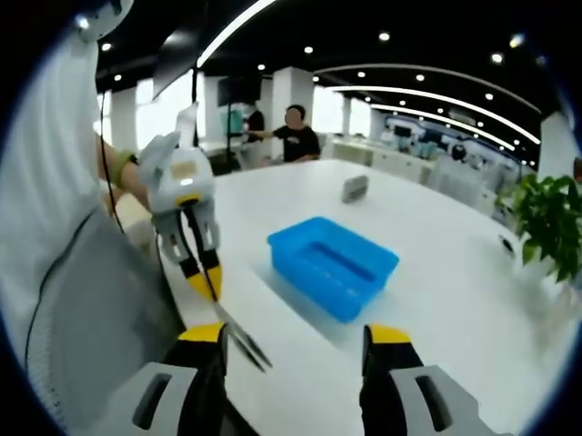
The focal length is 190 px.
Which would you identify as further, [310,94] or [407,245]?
[310,94]

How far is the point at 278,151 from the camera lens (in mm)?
3908

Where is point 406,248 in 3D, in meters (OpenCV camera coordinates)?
(0.246, 0.034, 0.367)

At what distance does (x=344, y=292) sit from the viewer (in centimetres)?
20.0

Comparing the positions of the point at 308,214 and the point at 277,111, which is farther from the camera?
the point at 277,111

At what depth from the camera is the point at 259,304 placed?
9.54 inches

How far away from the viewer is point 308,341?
19.8 cm

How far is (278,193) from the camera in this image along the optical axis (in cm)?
60.2

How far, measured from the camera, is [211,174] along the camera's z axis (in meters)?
0.174

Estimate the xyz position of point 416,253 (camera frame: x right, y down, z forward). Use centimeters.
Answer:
(26.0, 4.5, 34.9)

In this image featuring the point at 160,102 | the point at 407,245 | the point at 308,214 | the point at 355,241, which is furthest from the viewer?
the point at 160,102

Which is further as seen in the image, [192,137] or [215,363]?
[192,137]

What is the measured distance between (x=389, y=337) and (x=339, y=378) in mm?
124

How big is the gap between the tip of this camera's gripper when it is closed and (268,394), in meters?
0.103

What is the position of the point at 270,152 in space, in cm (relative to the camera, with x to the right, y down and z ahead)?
(-53.0, -186.8, 417.0)

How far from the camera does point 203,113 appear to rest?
3119 mm

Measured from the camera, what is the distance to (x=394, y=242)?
38.6 cm

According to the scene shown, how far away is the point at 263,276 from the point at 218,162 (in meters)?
2.450

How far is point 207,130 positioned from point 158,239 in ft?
13.179

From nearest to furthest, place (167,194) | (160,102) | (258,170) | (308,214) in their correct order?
(167,194)
(308,214)
(258,170)
(160,102)

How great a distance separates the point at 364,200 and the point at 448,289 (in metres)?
0.397

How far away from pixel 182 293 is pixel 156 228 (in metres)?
0.111

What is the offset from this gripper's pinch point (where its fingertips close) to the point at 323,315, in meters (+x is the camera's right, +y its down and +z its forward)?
(0.035, 0.046, 0.106)

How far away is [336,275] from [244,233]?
206 mm

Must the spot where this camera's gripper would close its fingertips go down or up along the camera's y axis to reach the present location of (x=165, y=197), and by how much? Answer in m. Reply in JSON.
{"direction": "up", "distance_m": 0.095}

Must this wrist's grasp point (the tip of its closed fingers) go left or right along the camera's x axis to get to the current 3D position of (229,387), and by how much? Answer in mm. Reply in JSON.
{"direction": "left", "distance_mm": 69}

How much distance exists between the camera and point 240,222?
43.2 cm
